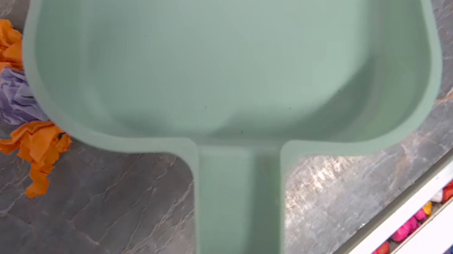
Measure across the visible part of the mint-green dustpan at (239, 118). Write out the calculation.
True size: about 11.2 cm
Endpoints: (39, 101), (407, 133)
Apparent size = sqrt((407 - 39)^2 + (133 - 101)^2) = 369 px
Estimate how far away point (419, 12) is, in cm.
11.4
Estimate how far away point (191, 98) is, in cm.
12.7
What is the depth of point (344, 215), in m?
0.19
